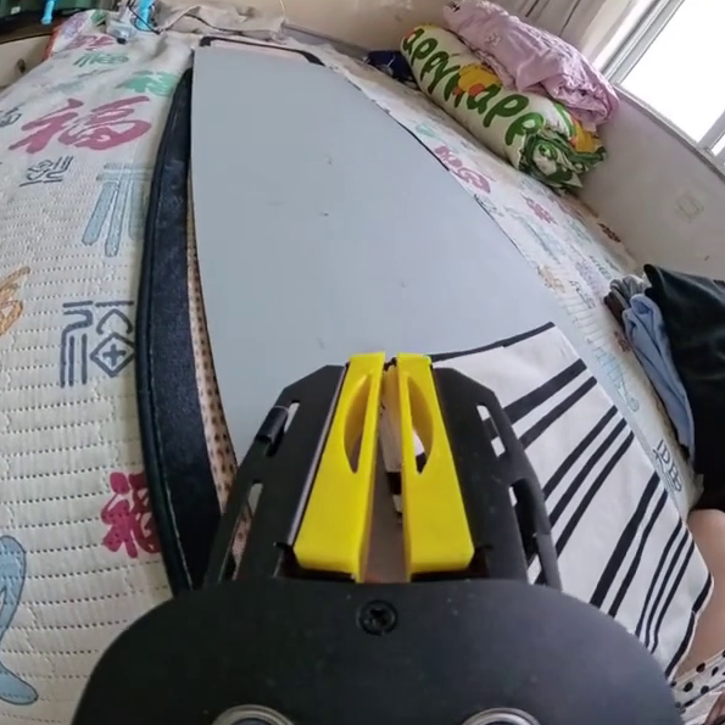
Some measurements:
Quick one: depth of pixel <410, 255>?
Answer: 419 mm
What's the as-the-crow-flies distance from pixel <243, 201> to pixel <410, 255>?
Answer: 215 mm
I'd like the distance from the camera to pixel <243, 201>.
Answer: 358 mm
